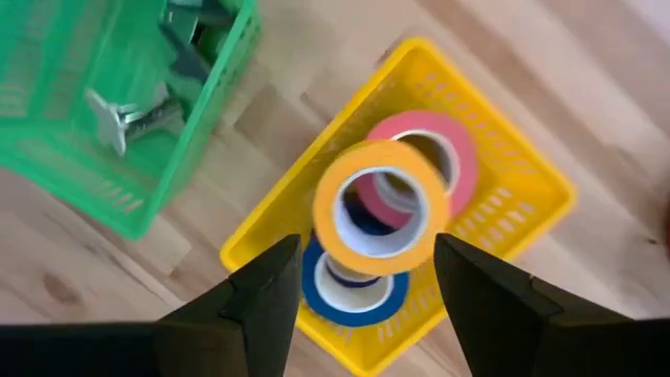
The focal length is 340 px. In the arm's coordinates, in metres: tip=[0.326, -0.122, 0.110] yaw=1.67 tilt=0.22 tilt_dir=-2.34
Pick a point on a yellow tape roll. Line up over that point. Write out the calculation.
Yellow tape roll: pixel (382, 204)
Spot straight below the gripper: (380, 200)
Gap right in the image ≈ 0.002 m
Gap up in the image ≈ -0.002 m
Image right, in the arm's axes = (cos(yaw), sin(yaw)) = (cos(1.67), sin(1.67)) = (-0.099, 0.995)
Image up, in the arm's axes = (-sin(yaw), cos(yaw)) = (-0.995, -0.099)
Move = gap right × image right + gap up × image up = 0.002 × (-0.099, 0.995) + (-0.002) × (-0.995, -0.099) = (0.002, 0.002) m
New position = tip + move = (0.326, -0.122) + (0.002, 0.002) = (0.328, -0.120) m
Distance to move = √(0.002² + 0.002²) = 0.003 m
Lined up to begin with (within 0.02 m)? 0.003 < 0.02, so yes
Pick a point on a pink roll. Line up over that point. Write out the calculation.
Pink roll: pixel (455, 148)
Spot straight below the gripper: (380, 200)
Gap right in the image ≈ 0.036 m
Gap up in the image ≈ 0.027 m
Image right, in the arm's axes = (cos(yaw), sin(yaw)) = (cos(1.67), sin(1.67)) = (-0.099, 0.995)
Image up, in the arm's axes = (-sin(yaw), cos(yaw)) = (-0.995, -0.099)
Move = gap right × image right + gap up × image up = 0.036 × (-0.099, 0.995) + 0.027 × (-0.995, -0.099) = (-0.030, 0.033) m
New position = tip + move = (0.326, -0.122) + (-0.030, 0.033) = (0.296, -0.089) m
Distance to move = √((-0.030)² + 0.033²) = 0.045 m
Lined up to begin with (within 0.02 m)? 0.045 ≥ 0.02, so no
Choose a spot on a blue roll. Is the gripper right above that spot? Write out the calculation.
Blue roll: pixel (351, 293)
Spot straight below the gripper: (380, 200)
Gap right in the image ≈ -0.016 m
Gap up in the image ≈ -0.061 m
Image right, in the arm's axes = (cos(yaw), sin(yaw)) = (cos(1.67), sin(1.67)) = (-0.099, 0.995)
Image up, in the arm's axes = (-sin(yaw), cos(yaw)) = (-0.995, -0.099)
Move = gap right × image right + gap up × image up = -0.016 × (-0.099, 0.995) + (-0.061) × (-0.995, -0.099) = (0.062, -0.010) m
New position = tip + move = (0.326, -0.122) + (0.062, -0.010) = (0.388, -0.132) m
Distance to move = √(0.062² + (-0.010)²) = 0.063 m
Lined up (within 0.02 m)? 0.063 ≥ 0.02, so no
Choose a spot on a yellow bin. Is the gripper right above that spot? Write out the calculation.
Yellow bin: pixel (503, 211)
Spot straight below the gripper: (380, 200)
Gap right in the image ≈ 0.069 m
Gap up in the image ≈ -0.011 m
Image right, in the arm's axes = (cos(yaw), sin(yaw)) = (cos(1.67), sin(1.67)) = (-0.099, 0.995)
Image up, in the arm's axes = (-sin(yaw), cos(yaw)) = (-0.995, -0.099)
Move = gap right × image right + gap up × image up = 0.069 × (-0.099, 0.995) + (-0.011) × (-0.995, -0.099) = (0.004, 0.070) m
New position = tip + move = (0.326, -0.122) + (0.004, 0.070) = (0.330, -0.052) m
Distance to move = √(0.004² + 0.070²) = 0.070 m
Lined up (within 0.02 m)? 0.070 ≥ 0.02, so no
